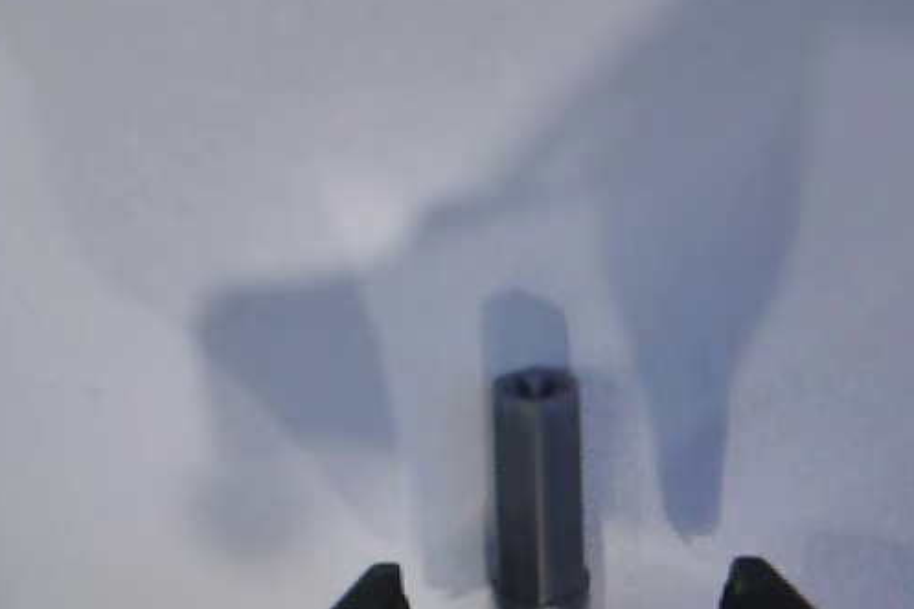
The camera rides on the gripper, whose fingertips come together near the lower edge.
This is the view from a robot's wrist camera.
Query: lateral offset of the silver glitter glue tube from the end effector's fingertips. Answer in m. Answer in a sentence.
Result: It comes to 0.003 meters left.
